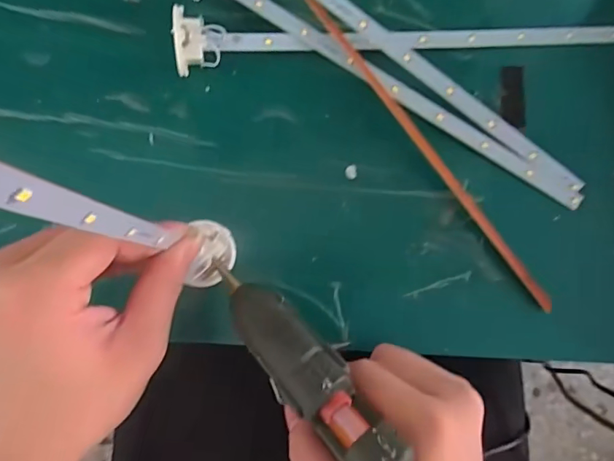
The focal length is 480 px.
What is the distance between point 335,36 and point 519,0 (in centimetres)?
13.3

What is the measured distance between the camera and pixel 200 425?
1.259ft

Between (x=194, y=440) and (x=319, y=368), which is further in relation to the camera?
(x=194, y=440)

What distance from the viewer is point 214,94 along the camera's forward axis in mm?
309

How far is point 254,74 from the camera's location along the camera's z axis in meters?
0.307

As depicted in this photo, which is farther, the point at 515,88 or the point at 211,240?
the point at 515,88

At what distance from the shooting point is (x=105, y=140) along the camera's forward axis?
30.5cm

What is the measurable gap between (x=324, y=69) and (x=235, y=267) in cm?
13.6

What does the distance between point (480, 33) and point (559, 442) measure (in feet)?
3.252

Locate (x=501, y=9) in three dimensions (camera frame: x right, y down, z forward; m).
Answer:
(0.131, -0.149, 0.318)

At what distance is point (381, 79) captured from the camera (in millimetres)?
300

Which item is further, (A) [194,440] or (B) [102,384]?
(A) [194,440]

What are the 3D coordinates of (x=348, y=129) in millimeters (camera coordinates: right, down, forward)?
(27, -64, 303)

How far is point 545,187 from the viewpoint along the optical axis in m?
0.302

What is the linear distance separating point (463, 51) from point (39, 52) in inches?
10.83

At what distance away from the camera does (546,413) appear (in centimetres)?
102.0

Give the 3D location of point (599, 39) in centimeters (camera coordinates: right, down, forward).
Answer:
(19.7, -12.9, 31.6)

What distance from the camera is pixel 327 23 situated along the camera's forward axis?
29.5 centimetres

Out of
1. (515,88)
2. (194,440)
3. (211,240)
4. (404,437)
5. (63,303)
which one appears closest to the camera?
(63,303)

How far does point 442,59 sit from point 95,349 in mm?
264

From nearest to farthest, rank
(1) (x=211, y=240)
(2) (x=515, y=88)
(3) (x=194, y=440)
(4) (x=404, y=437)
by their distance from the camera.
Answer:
(4) (x=404, y=437) → (1) (x=211, y=240) → (2) (x=515, y=88) → (3) (x=194, y=440)

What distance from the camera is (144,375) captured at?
213mm
